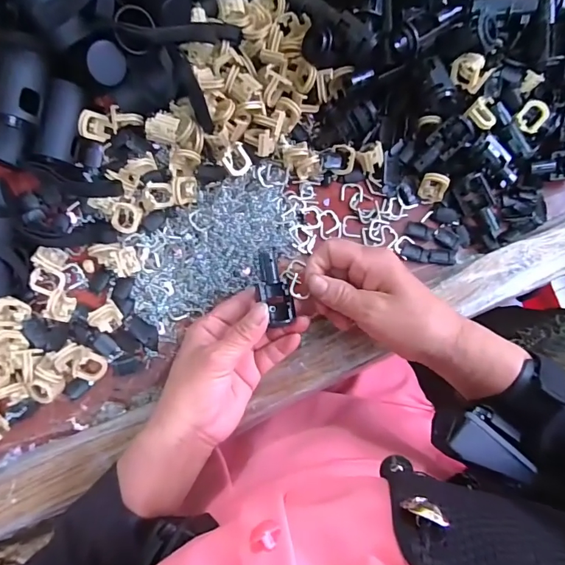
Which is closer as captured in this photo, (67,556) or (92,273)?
(67,556)

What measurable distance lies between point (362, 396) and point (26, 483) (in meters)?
0.297

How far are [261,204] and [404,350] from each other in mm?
164

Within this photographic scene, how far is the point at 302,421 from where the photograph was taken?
36.7 centimetres

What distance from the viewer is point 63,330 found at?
0.326 metres

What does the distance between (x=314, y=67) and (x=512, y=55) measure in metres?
0.177

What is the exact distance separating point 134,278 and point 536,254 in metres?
0.342

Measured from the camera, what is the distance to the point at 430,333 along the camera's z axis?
10.43 inches

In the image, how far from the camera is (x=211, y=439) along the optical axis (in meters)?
0.279

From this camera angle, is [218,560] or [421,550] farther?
[218,560]

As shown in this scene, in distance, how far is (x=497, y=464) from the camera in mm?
276

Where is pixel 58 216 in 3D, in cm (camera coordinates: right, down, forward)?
(-18.5, -5.4, 33.9)

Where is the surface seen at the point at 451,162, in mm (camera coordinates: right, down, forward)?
(146, -103, 360)

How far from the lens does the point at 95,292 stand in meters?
0.337

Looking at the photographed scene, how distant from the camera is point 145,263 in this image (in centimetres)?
33.8

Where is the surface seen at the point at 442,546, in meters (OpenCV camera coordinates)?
(0.066, 0.108, 0.168)

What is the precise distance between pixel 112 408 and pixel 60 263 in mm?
124

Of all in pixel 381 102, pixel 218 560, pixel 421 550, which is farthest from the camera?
pixel 381 102

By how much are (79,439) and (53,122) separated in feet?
0.805

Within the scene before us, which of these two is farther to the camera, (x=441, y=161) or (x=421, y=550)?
(x=441, y=161)

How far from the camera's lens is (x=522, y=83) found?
0.353m

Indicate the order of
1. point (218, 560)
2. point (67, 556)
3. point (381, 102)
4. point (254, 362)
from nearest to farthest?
point (218, 560), point (67, 556), point (254, 362), point (381, 102)

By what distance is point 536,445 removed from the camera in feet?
0.894
